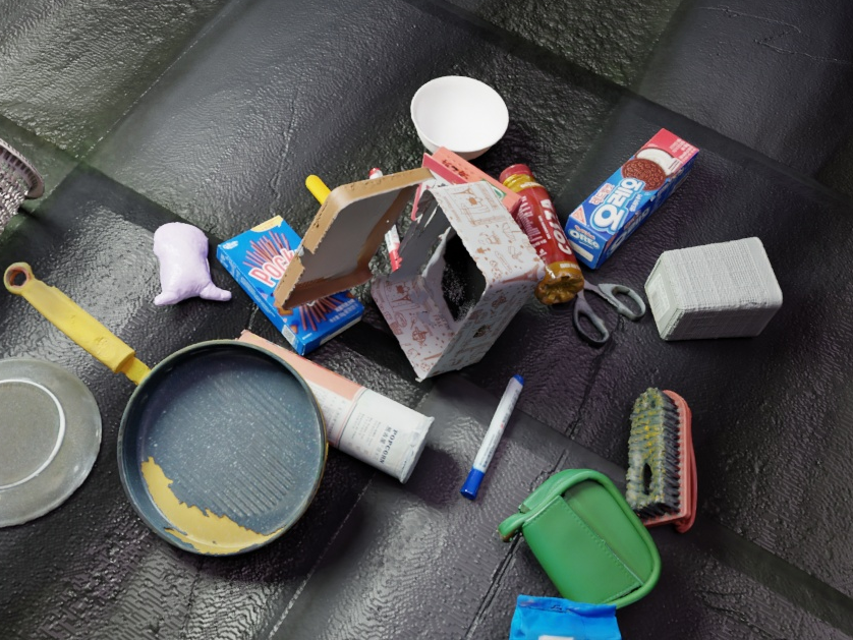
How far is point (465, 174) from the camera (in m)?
1.027
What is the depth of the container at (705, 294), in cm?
104.4
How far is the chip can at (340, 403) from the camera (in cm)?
93.4
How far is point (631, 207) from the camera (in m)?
1.089
